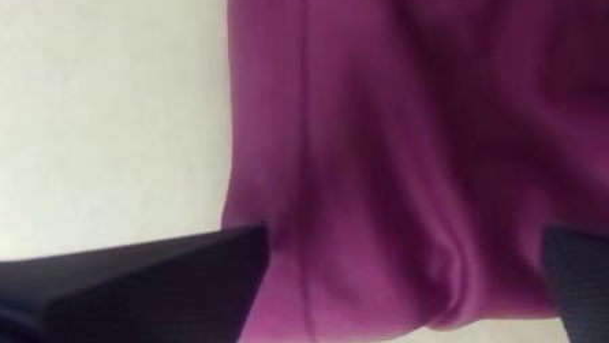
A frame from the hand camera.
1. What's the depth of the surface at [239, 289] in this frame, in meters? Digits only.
0.101
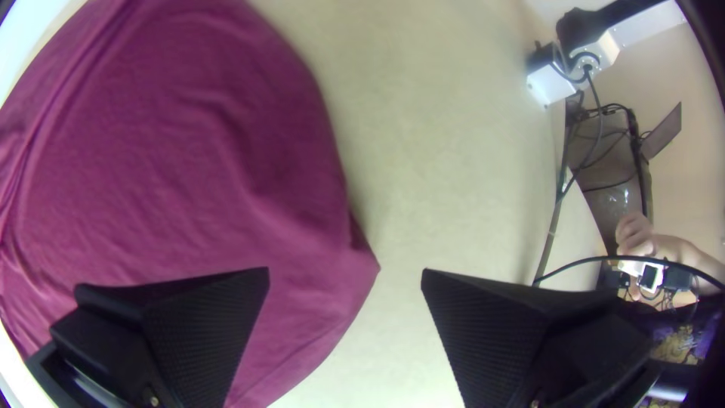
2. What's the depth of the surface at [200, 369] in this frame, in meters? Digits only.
0.056
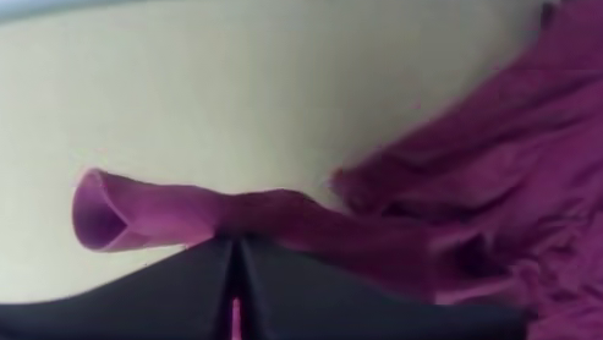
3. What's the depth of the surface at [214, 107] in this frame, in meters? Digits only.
0.362
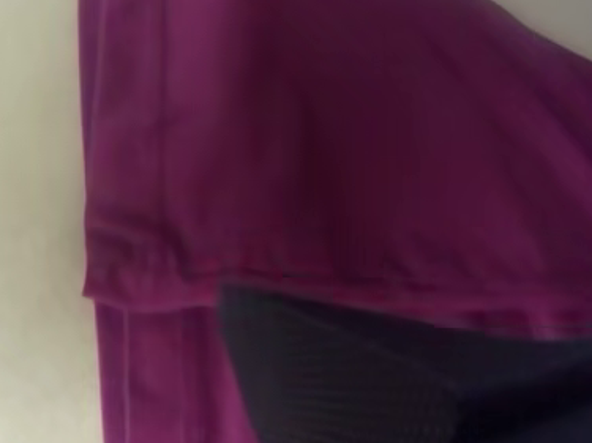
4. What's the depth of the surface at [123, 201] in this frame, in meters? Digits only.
0.156
